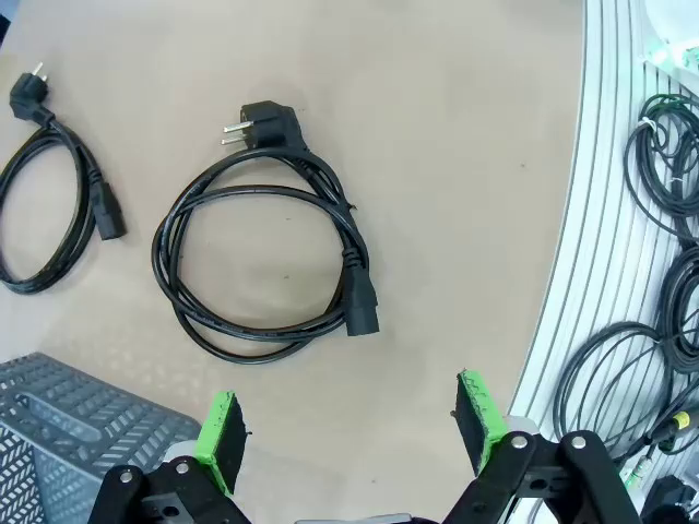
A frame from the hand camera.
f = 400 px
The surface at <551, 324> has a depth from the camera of 45 cm.
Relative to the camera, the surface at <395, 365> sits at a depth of 30 cm.
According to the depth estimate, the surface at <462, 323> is 30 cm from the camera.
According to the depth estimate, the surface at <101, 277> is 29 cm from the camera.
